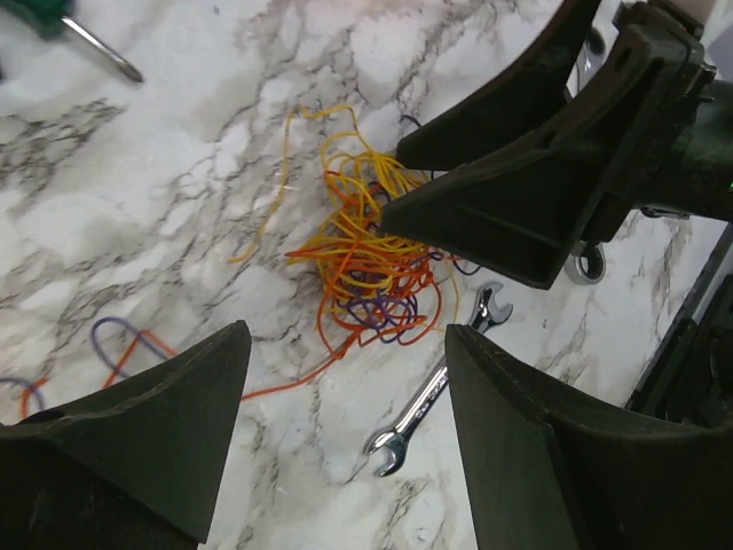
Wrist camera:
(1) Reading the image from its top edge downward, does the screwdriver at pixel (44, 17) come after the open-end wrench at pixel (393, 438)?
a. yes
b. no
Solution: b.
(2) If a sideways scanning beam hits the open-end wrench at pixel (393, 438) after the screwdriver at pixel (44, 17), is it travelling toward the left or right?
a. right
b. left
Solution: a.
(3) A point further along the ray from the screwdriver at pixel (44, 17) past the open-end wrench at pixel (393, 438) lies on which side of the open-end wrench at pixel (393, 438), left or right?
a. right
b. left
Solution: a.
